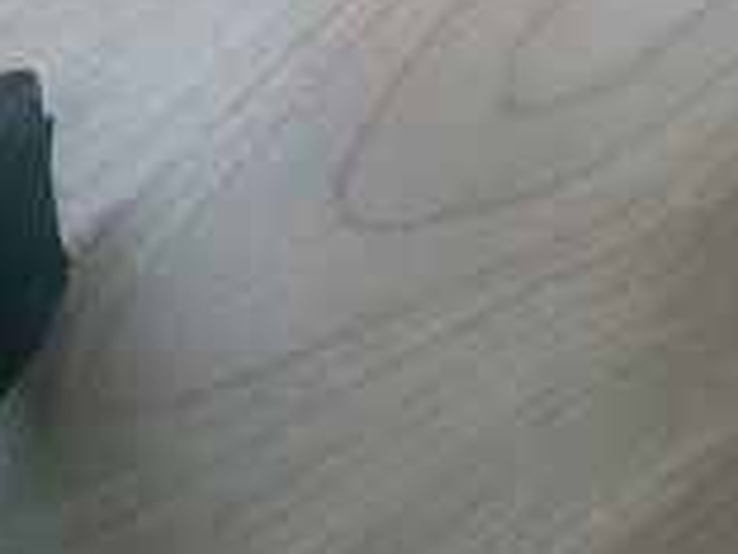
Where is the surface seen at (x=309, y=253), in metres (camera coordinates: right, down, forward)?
(-0.006, -0.003, 0.105)

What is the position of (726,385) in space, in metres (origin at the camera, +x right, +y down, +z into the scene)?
(0.035, 0.010, 0.101)

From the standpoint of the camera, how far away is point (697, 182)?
0.108m

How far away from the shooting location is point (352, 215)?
106mm

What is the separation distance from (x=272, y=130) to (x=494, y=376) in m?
0.035

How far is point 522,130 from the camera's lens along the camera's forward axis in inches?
4.30

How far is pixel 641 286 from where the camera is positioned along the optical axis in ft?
0.341

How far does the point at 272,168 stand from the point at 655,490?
4.9 centimetres

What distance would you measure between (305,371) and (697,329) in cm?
3.9

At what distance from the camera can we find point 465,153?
10.9cm

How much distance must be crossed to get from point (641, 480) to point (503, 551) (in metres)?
0.015

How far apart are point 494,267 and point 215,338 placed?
0.094ft

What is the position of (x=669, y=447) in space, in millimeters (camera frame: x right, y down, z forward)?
(29, 16, 99)

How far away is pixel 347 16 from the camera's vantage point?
0.373 feet

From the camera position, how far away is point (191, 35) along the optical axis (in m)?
0.113

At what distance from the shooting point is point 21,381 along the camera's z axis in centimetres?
10.1

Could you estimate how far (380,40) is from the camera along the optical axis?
0.113 m
